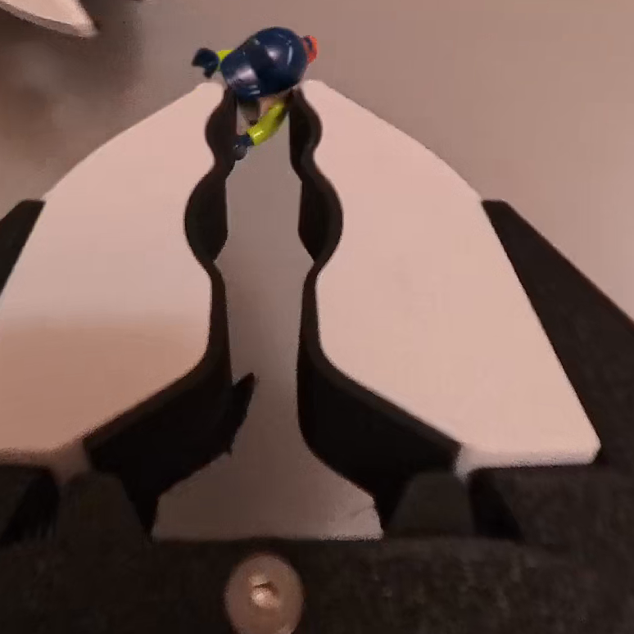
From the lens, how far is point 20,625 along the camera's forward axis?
0.054 m

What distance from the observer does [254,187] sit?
0.802 feet

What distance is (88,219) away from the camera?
89 millimetres

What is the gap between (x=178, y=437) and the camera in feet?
0.249

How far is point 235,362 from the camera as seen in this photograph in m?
0.242

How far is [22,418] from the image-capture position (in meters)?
0.069

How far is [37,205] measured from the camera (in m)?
0.091
